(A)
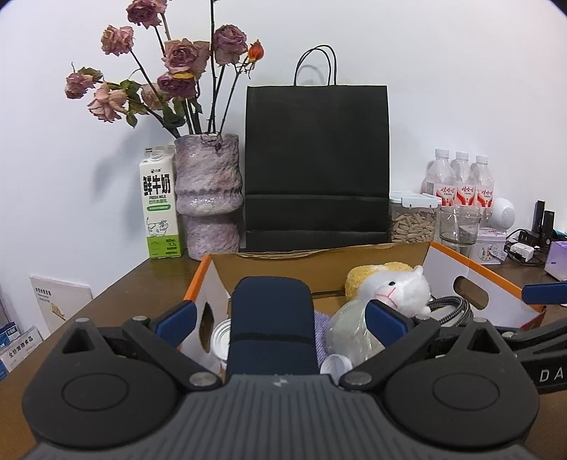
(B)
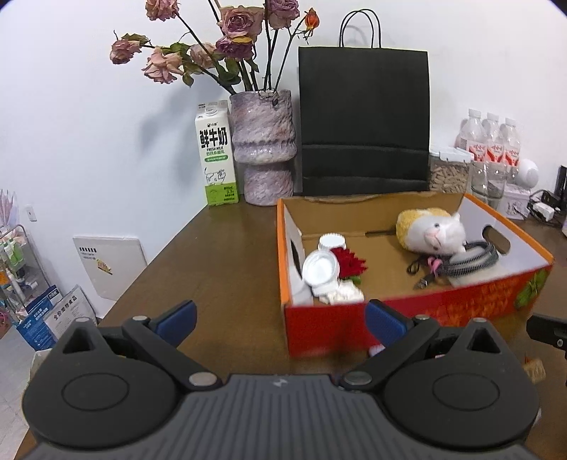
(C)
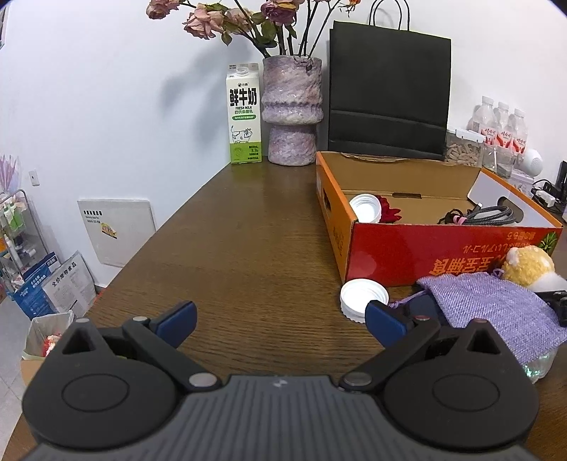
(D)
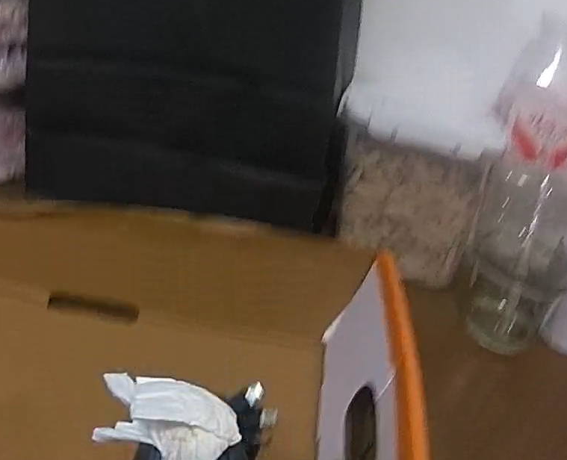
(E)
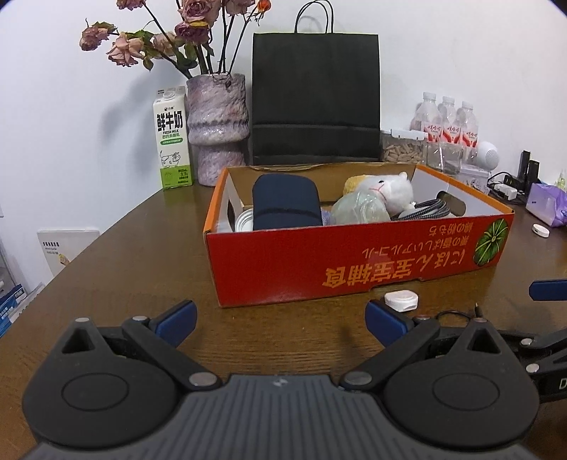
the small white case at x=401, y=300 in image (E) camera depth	7.6 in
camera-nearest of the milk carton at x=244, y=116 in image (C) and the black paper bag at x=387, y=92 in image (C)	the black paper bag
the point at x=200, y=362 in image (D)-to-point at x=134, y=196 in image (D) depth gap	5.4 in
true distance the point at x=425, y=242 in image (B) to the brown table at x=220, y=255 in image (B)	11.4 in
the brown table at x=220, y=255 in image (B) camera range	15.6 in
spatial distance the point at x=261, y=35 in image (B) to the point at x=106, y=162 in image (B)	24.0 in
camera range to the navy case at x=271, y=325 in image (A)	7.8 in
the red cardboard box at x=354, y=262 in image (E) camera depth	8.0 in
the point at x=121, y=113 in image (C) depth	26.0 in
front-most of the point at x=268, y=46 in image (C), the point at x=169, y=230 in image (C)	the point at x=169, y=230 in image (C)
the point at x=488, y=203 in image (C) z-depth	14.2 in
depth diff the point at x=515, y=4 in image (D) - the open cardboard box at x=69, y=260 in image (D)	3.7 in
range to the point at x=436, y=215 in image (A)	17.4 in
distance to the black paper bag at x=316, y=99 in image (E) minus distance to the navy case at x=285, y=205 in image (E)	7.9 in
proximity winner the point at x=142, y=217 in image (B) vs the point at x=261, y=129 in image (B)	the point at x=261, y=129 in image (B)
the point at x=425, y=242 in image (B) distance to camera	11.4 in
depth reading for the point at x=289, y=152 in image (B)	19.9 in
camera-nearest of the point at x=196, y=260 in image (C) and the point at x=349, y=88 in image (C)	the point at x=196, y=260 in image (C)
